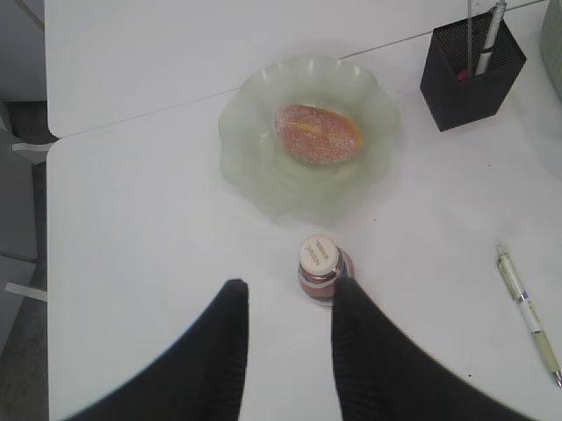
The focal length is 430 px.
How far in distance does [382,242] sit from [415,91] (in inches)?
8.25

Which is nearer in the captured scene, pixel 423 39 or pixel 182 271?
pixel 182 271

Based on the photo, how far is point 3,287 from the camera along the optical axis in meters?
1.202

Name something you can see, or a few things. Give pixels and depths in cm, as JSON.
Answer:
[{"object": "coffee", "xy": [320, 267], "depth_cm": 34.8}]

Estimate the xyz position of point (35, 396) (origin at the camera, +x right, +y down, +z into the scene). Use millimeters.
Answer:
(-714, 581, 1265)

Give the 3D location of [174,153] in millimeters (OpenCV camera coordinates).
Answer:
(-149, -60, 600)

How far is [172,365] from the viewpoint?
0.077 meters

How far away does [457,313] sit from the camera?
0.470 metres

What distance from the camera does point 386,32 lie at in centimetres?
60.9

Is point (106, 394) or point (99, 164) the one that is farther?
point (99, 164)

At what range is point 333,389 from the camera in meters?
0.465

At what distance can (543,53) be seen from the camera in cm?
54.3

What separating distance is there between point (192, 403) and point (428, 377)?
0.039 metres

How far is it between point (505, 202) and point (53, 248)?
0.572 metres

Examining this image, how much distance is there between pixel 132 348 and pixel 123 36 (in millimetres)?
473

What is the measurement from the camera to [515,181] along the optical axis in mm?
509

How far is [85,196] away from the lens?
60.1 cm

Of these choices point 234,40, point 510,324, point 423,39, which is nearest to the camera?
point 510,324
